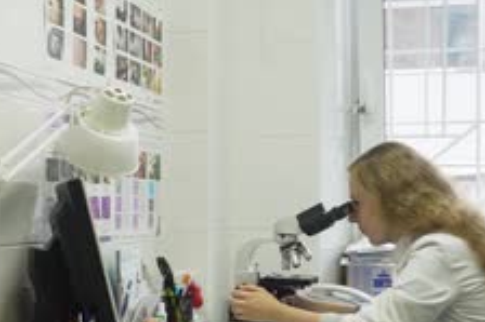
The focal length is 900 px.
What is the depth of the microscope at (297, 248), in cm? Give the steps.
Edges: (239, 283), (354, 203)
Real size: about 41.2 cm
Size in pixels = sqrt((354 - 239)^2 + (283 - 203)^2) = 140 px
Distance = focal length * real size / size in pixels = 900 * 41.2 / 140 = 264.9 cm
